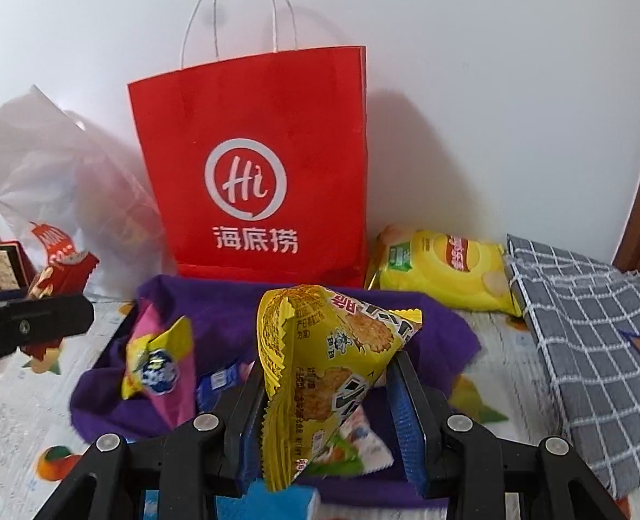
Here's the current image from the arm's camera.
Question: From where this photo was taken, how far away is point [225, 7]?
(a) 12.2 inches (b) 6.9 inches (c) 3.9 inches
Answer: a

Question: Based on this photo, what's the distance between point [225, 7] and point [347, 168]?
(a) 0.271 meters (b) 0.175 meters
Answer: a

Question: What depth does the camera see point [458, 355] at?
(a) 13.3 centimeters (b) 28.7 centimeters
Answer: b

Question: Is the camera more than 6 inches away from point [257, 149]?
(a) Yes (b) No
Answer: a

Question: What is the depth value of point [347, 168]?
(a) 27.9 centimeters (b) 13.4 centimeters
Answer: a

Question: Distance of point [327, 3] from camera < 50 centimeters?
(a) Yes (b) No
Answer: a

